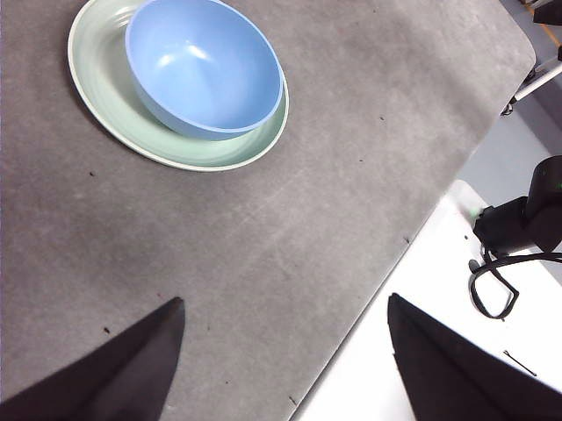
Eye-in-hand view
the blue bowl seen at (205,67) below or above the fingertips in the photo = Above.
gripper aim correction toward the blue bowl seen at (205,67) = Left: 8.3 cm, up: 6.5 cm.
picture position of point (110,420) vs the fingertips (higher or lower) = Lower.
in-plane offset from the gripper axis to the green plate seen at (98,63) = Left: 16.5 cm, up: 6.9 cm.
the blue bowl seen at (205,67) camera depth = 40.4 cm.
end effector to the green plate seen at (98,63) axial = 26.6 cm.
